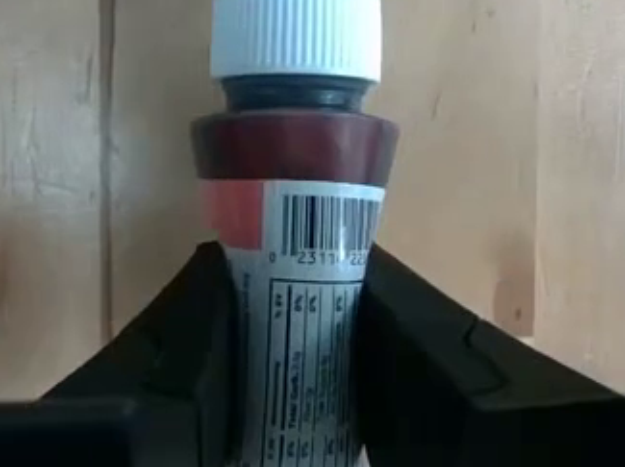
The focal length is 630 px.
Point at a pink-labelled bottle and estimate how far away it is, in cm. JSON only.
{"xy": [291, 152], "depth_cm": 8.3}
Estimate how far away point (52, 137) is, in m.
0.116
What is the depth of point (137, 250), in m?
0.118
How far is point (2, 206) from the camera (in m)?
0.116
